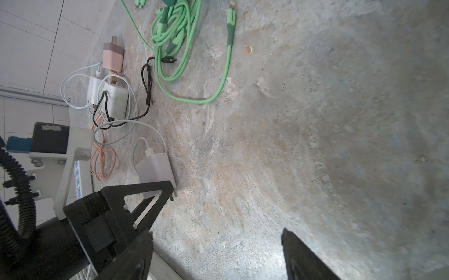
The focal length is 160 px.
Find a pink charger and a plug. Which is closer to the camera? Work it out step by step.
Pink charger: at (112, 55), depth ~ 31.5 cm
Plug: at (156, 167), depth ~ 21.8 cm
Depths: 21.8 < 31.5
Answer: plug
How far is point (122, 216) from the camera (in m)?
0.153
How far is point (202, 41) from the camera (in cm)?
19.6
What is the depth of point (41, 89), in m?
0.609
